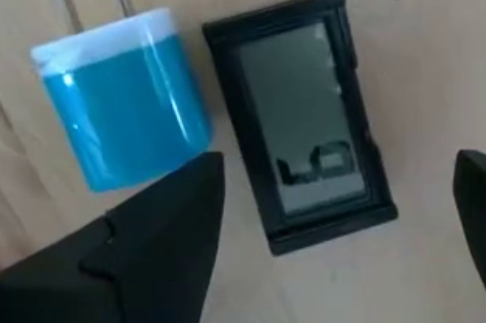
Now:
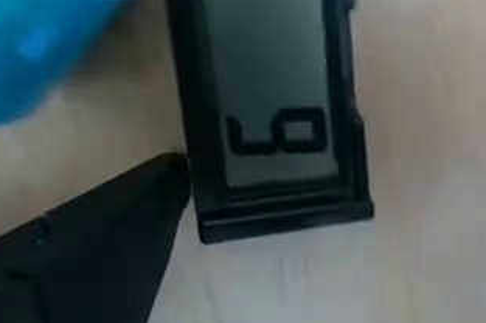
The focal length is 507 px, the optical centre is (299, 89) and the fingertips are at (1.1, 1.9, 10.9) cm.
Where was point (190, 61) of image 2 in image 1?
[244, 124]
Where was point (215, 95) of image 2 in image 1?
[265, 146]
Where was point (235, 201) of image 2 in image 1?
[292, 221]
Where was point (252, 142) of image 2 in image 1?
[298, 174]
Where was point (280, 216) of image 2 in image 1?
[327, 227]
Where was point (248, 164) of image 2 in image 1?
[298, 191]
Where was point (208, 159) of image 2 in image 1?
[268, 193]
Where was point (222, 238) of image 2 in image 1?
[287, 250]
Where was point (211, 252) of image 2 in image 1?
[280, 262]
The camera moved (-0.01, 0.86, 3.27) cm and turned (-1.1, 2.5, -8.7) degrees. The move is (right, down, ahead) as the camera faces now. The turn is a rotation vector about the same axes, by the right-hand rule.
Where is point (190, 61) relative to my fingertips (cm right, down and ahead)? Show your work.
Match in image 1: (244, 124)
Lens distortion: small
With the camera's turn undone = (244, 124) rotated by (1.1, -2.5, 8.7) degrees = (218, 104)
Parallax in y = 104 - 61 = 43 px
Pixels from centre = 104 - 89 = 15 px
Depth = (focal length * move down - pixels from centre * move ahead) / parallax = (507 * 0.86 - 15 * 3.27) / 43 = (436.02 - 49.05) / 43 = 386.97 / 43 = 9.0 cm
Right of the camera = (x - centre x) * depth / focal length = (190 - 299) * 9.0 / 507 = -1.9 cm
Down from the camera = (y - centre y) * depth / focal length = (61 - 89) * 9.0 / 507 = -0.5 cm
From the fingertips = (right, down, depth) - fingertips = (-1.9, -0.5, 9.0) - (1.1, 1.9, 10.9) = (-3.0, -2.4, -1.9) cm
Between the fingers? no
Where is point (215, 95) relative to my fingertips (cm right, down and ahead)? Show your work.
Match in image 1: (265, 146)
Lens distortion: small
With the camera's turn undone = (265, 146) rotated by (1.1, -2.5, 8.7) degrees = (235, 129)
Parallax in y = 129 - 95 = 34 px
Pixels from centre = 129 - 89 = 40 px
Depth = (focal length * move down - pixels from centre * move ahead) / parallax = (507 * 0.86 - 40 * 3.27) / 34 = (436.02 - 130.8) / 34 = 305.22 / 34 = 9.0 cm
Right of the camera = (x - centre x) * depth / focal length = (215 - 299) * 9.0 / 507 = -1.5 cm
Down from the camera = (y - centre y) * depth / focal length = (95 - 89) * 9.0 / 507 = 0.1 cm
From the fingertips = (right, down, depth) - fingertips = (-1.5, 0.1, 9.0) - (1.1, 1.9, 10.9) = (-2.6, -1.8, -1.9) cm
Between the fingers? no
